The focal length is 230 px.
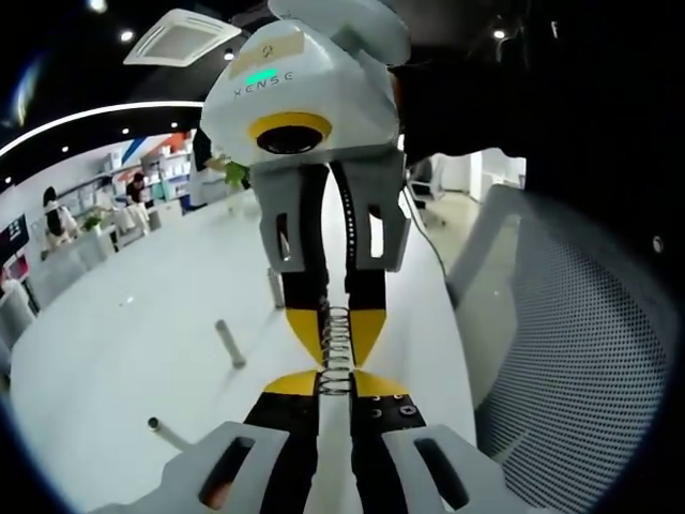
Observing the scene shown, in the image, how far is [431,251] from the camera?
424 mm

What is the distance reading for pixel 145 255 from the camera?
55.2 cm

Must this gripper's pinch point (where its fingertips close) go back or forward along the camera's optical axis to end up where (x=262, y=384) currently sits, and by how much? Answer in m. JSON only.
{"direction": "forward", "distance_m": 0.070}

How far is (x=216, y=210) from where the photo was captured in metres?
1.009

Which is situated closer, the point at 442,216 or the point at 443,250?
the point at 443,250

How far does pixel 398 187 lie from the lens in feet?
0.354

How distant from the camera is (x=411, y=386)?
0.177m

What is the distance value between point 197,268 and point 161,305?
0.141m

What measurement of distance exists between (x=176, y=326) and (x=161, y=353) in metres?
0.057

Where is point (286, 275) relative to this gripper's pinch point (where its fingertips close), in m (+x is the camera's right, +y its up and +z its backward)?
(-0.034, 0.053, -0.012)

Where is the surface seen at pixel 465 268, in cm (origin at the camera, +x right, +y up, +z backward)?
(18.1, -0.3, -29.6)

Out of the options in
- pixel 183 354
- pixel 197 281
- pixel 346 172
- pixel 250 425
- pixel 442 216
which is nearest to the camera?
pixel 250 425

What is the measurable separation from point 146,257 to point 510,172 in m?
4.757

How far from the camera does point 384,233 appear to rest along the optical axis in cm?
11.5

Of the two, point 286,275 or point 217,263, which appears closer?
point 286,275

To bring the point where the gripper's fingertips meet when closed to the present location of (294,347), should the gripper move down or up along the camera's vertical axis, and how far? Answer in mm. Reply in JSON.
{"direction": "down", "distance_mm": 29}

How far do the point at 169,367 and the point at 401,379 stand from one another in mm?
256

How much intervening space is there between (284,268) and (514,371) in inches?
8.47

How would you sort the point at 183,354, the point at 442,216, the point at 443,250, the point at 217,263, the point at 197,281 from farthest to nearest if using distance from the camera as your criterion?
the point at 442,216 > the point at 443,250 > the point at 217,263 > the point at 197,281 > the point at 183,354

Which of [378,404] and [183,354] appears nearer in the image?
[378,404]

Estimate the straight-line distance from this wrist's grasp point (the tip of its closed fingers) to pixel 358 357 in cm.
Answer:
1.8

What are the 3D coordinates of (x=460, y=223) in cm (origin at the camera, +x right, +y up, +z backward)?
(184.4, 65.5, -310.1)

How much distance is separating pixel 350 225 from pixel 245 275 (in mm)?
316

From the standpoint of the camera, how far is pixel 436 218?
130.09 inches

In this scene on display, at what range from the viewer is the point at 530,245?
0.587ft

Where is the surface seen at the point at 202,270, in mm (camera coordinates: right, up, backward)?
(-287, -9, -412)

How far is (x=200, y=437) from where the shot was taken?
12.5cm
